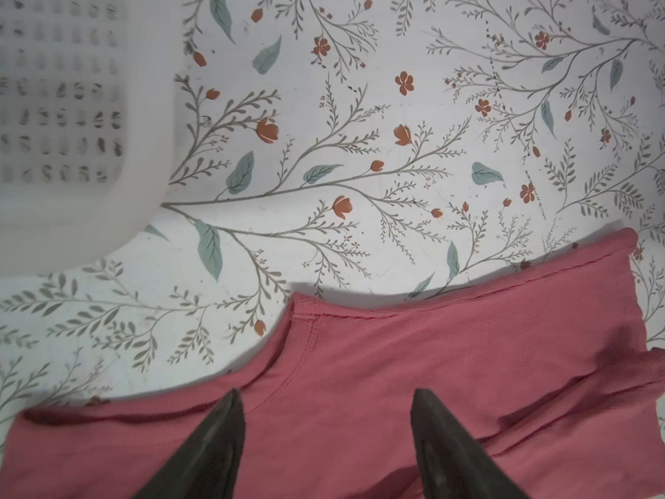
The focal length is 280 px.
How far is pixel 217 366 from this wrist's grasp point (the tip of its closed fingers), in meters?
0.129

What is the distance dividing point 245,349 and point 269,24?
219 mm

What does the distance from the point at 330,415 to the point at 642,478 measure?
1.073ft

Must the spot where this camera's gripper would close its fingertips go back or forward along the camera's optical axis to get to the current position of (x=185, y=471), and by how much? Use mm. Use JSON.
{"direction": "back", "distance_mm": 32}

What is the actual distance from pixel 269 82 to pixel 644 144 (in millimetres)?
368

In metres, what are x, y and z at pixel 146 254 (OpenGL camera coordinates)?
(-0.122, -0.003, -0.184)

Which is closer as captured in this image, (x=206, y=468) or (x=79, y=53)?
(x=206, y=468)

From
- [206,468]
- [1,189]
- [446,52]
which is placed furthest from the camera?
[446,52]

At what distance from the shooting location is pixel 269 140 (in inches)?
7.90

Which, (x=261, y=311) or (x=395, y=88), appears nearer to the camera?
(x=261, y=311)

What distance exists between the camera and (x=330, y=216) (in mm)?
210

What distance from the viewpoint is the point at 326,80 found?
0.689 feet

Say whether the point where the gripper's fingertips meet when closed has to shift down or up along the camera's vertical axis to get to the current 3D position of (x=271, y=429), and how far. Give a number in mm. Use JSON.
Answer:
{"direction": "down", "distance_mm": 70}

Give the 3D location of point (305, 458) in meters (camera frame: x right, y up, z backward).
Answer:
(-0.020, -0.144, -0.206)

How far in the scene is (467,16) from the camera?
237mm

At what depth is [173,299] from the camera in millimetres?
187

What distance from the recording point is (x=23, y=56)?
16.7 cm

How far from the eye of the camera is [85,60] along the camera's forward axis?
17.4cm

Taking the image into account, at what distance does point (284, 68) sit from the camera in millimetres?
203

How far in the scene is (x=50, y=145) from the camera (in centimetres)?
17.1

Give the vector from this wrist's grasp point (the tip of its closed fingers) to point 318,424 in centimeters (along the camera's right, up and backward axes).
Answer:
(-0.9, -7.1, -11.3)

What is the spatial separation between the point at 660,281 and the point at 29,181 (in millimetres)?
537

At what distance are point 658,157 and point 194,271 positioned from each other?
0.447 metres

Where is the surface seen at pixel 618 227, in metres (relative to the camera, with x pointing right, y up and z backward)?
(0.282, 0.021, -0.275)

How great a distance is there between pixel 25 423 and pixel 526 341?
36.5 centimetres

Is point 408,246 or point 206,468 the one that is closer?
point 206,468

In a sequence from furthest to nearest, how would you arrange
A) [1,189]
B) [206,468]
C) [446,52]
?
[446,52] > [1,189] > [206,468]
